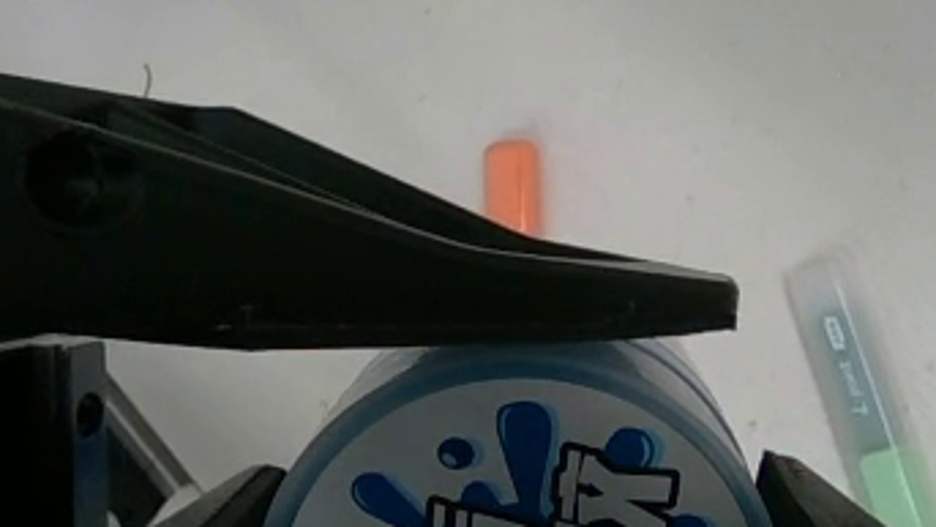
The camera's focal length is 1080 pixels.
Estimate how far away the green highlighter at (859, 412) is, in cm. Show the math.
Actual size ≈ 2.5 cm
Opposite edges: (831, 422), (895, 400)
Size in pixels = √((895 − 831)² + (422 − 400)²) = 68 px
Distance = focal length × actual size / size in pixels = 1080 × 2.5 / 68 = 39.7 cm
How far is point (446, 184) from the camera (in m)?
0.475
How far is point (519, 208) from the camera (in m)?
0.448
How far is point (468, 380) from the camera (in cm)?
11.6
